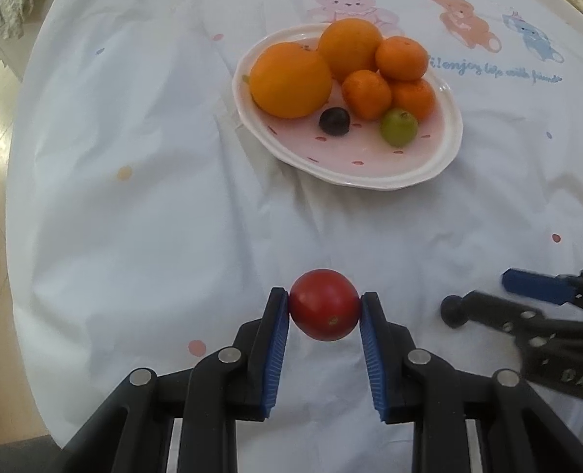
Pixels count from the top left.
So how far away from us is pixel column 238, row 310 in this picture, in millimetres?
172 mm.
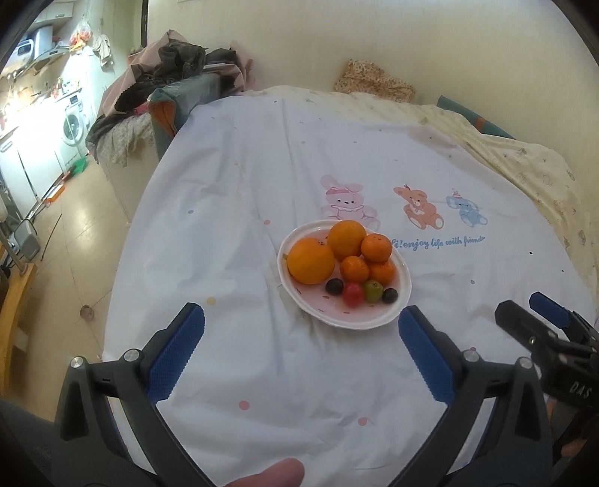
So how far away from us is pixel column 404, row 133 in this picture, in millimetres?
771 mm.
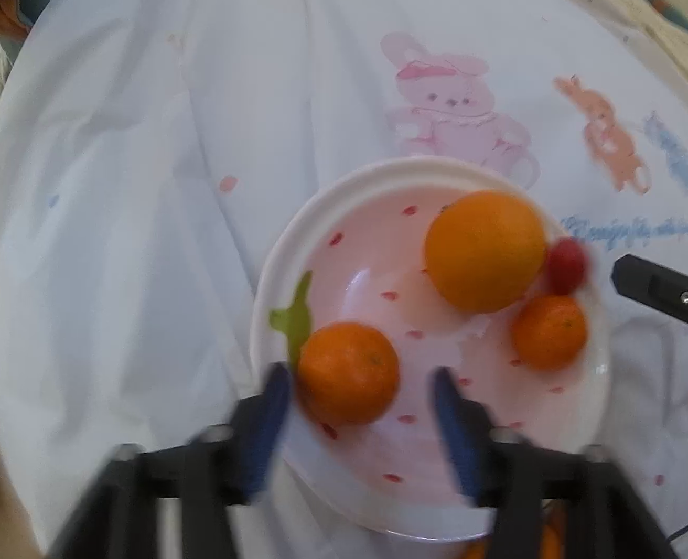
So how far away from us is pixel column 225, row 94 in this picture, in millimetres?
180 mm.
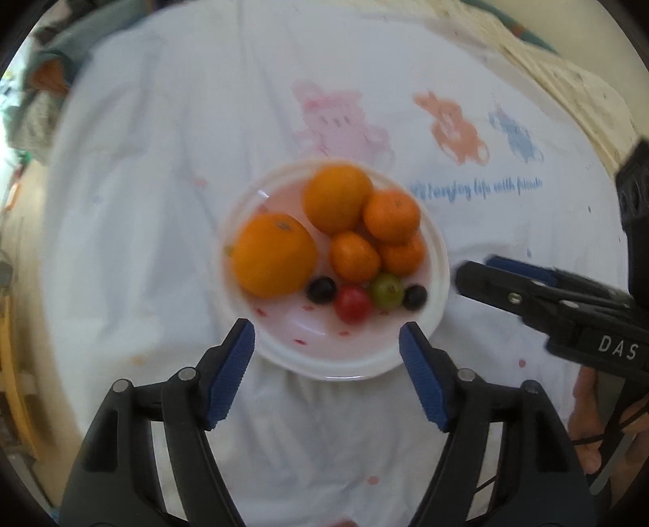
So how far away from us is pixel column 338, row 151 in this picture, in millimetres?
253 mm.
